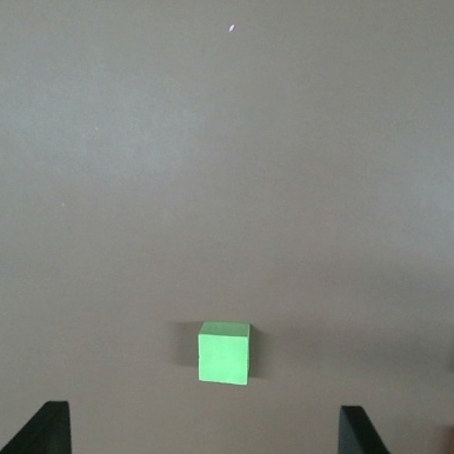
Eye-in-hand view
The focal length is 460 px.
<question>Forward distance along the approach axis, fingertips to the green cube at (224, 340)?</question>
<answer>Roughly 375 millimeters.</answer>
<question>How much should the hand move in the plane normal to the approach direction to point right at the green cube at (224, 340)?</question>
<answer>Left by 3 millimeters; down by 71 millimeters.</answer>
